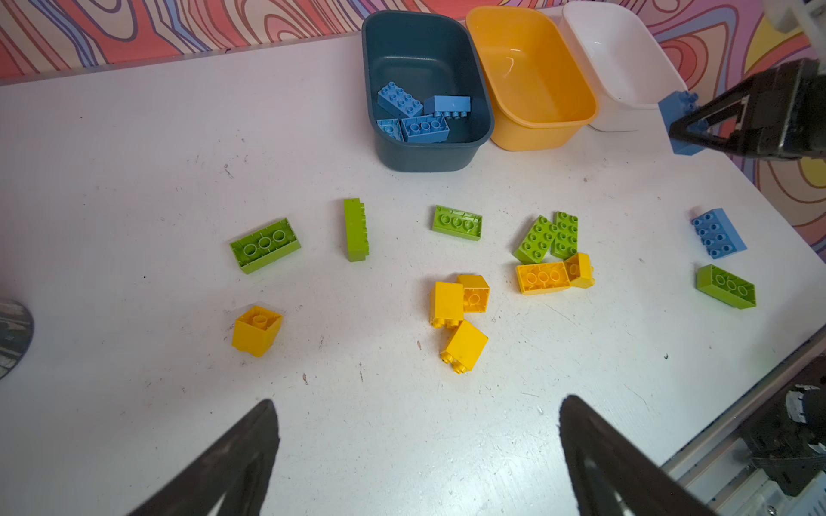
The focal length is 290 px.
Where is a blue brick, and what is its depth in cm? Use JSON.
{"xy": [448, 106], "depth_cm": 41.4}
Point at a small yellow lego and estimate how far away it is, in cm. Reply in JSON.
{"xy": [469, 341], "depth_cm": 30.2}
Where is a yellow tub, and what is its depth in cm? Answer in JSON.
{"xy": [543, 99], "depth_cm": 50.7}
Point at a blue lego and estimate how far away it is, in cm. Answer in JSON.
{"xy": [715, 230], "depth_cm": 42.3}
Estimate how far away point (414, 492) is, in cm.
27.4
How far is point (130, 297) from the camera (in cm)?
30.0
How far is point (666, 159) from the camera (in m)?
0.500
